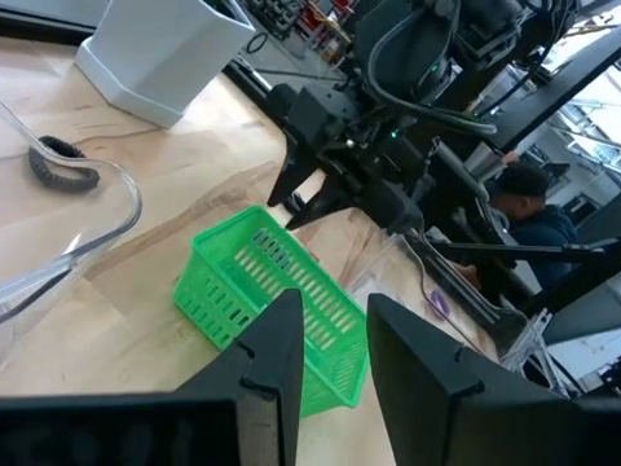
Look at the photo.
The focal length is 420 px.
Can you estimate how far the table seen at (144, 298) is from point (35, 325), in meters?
About 0.069 m
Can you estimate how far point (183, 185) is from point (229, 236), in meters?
About 0.091 m
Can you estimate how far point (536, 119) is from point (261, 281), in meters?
About 0.940 m
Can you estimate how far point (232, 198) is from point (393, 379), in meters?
About 0.386 m
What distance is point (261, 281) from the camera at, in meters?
About 0.380 m
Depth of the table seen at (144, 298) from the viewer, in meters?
About 0.278 m
